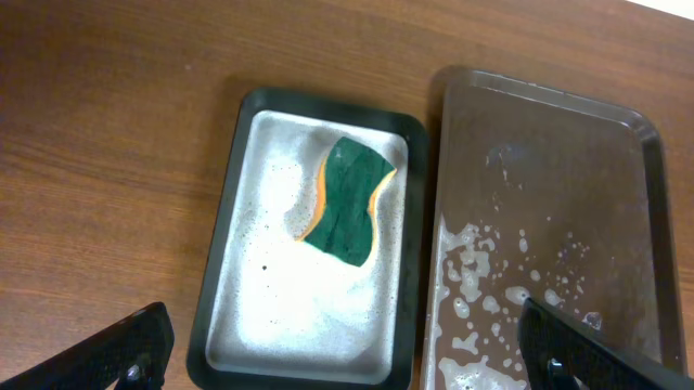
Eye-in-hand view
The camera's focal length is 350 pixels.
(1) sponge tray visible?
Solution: Yes
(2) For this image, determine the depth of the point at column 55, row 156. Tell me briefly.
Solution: Around 33.5 cm.
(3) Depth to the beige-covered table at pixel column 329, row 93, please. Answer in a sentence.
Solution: I'd need a view that shows the beige-covered table, and this one doesn't.
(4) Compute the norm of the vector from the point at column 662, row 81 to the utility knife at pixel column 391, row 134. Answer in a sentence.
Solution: This photo doesn't show any utility knife.
